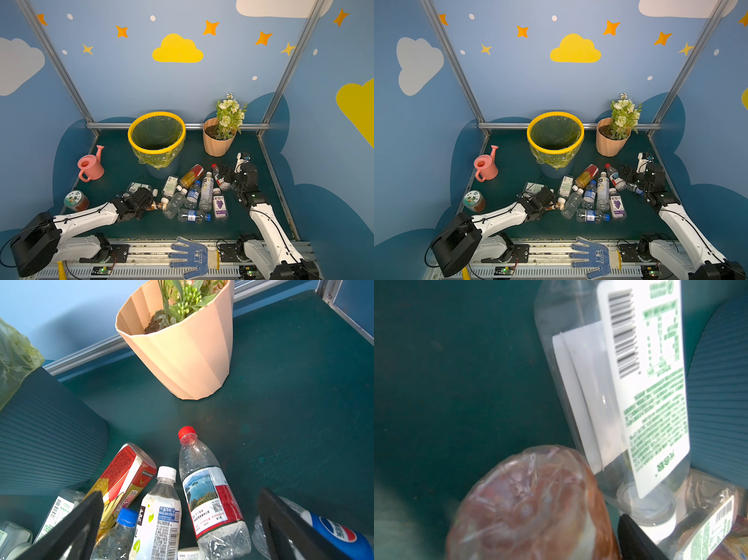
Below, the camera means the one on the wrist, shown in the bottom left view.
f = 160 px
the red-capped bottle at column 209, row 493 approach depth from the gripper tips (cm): 6.7
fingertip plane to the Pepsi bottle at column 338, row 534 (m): 0.019
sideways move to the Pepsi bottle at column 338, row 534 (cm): 15.3 right
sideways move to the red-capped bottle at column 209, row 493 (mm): 44 right
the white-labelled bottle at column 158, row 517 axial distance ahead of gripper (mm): 62
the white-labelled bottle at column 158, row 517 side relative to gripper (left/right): left
